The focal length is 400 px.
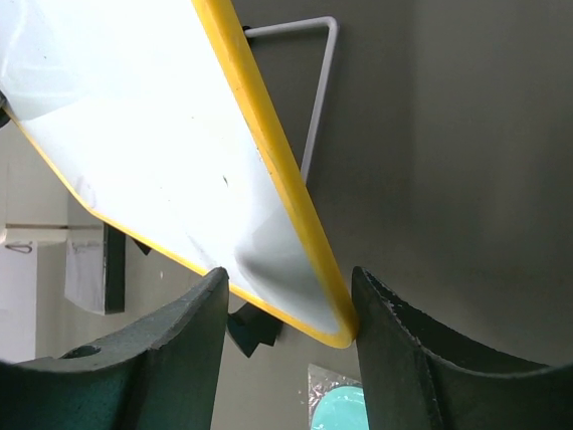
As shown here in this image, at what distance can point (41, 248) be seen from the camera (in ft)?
2.446

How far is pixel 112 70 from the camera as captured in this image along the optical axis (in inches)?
5.00

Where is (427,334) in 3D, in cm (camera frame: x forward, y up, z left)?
(8.4, -2.6, -3.1)

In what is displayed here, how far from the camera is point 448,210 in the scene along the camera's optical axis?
144 mm

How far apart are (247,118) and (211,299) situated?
5.4 centimetres

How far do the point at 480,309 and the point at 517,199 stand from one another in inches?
1.57

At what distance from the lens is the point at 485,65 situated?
0.447 ft

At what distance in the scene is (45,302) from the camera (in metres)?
0.694

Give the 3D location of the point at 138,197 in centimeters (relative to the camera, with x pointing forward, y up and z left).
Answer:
(19.7, 0.9, 7.3)

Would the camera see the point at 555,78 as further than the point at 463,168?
No

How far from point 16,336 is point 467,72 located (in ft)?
3.182

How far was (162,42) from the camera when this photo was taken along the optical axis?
0.098 meters

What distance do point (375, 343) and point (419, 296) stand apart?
56 millimetres

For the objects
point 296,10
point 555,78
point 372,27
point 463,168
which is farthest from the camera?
point 296,10

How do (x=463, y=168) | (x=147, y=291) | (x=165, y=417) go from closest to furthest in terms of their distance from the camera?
1. (x=165, y=417)
2. (x=463, y=168)
3. (x=147, y=291)

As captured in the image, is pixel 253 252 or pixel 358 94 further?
pixel 358 94

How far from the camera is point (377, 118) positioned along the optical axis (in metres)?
0.171

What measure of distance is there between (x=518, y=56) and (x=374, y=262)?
92 millimetres

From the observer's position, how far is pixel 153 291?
1.138 feet

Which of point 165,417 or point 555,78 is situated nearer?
point 165,417

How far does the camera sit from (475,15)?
14.0 cm

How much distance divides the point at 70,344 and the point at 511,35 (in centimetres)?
61.3

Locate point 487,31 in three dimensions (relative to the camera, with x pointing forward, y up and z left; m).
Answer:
(0.136, 0.065, -0.071)
